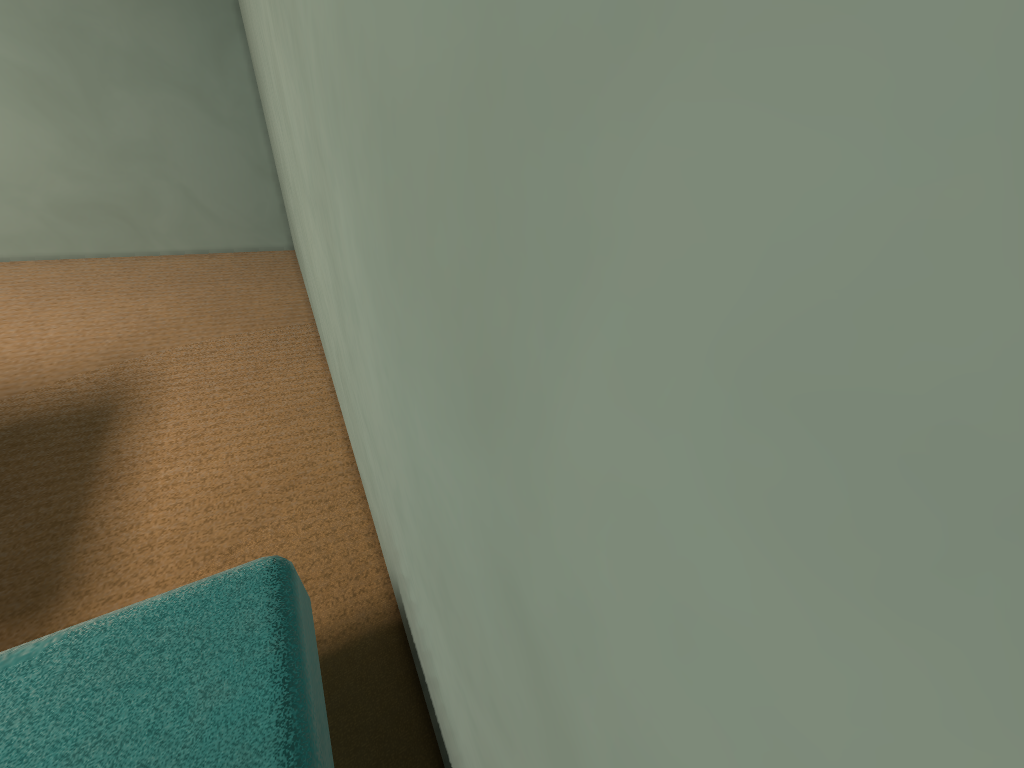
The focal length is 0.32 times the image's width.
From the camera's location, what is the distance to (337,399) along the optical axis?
1.856m

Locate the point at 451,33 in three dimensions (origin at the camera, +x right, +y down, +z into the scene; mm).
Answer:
(-24, -138, 145)

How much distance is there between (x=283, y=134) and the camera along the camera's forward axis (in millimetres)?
1168

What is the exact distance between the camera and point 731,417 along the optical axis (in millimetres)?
79

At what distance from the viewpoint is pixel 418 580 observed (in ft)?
1.967

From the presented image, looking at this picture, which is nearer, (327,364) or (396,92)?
(396,92)

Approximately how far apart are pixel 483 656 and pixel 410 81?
41.5 cm

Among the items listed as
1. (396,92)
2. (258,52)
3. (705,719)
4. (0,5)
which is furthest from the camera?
(0,5)

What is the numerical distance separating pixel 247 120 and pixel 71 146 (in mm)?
951

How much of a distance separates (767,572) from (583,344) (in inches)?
2.84

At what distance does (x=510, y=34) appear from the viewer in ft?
0.376

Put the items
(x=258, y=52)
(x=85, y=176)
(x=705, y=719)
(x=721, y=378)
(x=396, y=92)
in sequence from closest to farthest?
(x=721, y=378), (x=705, y=719), (x=396, y=92), (x=258, y=52), (x=85, y=176)

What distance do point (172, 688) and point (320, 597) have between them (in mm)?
561

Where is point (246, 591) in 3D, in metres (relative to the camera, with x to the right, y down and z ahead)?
(-0.558, 0.436, 0.775)

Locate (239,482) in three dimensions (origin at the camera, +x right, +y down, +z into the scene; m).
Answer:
(-1.066, 0.385, 1.443)

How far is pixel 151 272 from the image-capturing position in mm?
2486

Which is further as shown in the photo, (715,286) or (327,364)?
(327,364)

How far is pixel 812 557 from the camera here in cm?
7.1

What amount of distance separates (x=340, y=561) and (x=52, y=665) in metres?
0.677

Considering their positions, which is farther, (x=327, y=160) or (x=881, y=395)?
(x=327, y=160)

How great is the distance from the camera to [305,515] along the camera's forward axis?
1.383 meters

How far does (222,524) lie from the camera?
131.4cm

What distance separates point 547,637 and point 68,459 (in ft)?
6.926
